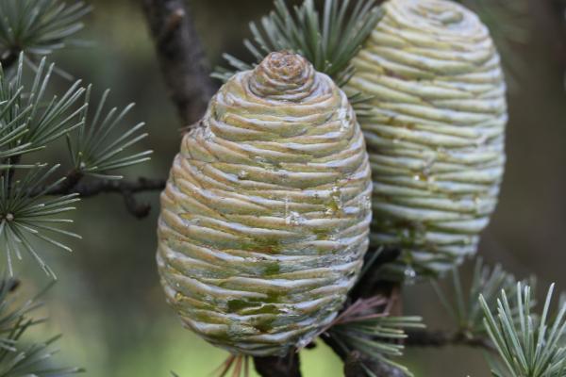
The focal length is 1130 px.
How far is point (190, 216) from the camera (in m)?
0.297
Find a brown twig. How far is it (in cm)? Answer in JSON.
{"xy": [108, 188], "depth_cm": 34.5}
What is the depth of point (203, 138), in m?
0.298
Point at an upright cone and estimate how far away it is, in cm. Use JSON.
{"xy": [268, 211], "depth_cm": 29.1}
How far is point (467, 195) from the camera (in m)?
0.345
